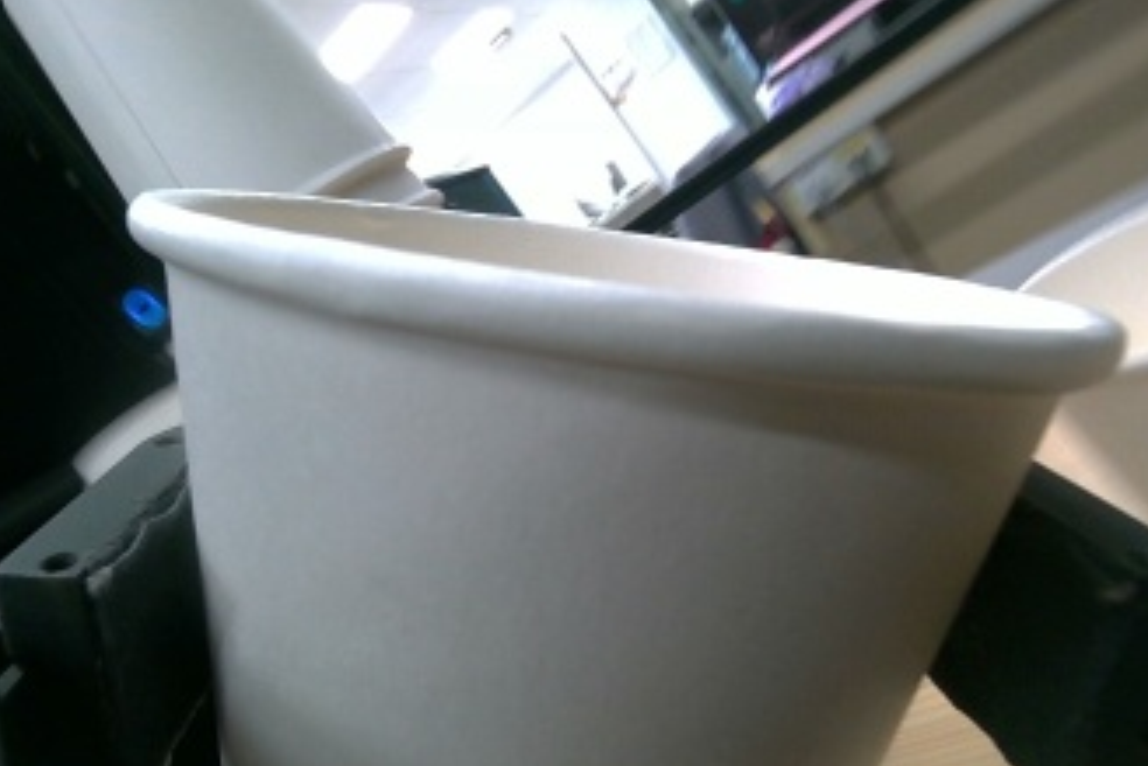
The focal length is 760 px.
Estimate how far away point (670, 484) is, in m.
0.05
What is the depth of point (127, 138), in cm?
21.3
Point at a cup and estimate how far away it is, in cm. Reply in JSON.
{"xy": [596, 554], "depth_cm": 5.0}
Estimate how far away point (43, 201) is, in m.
1.50
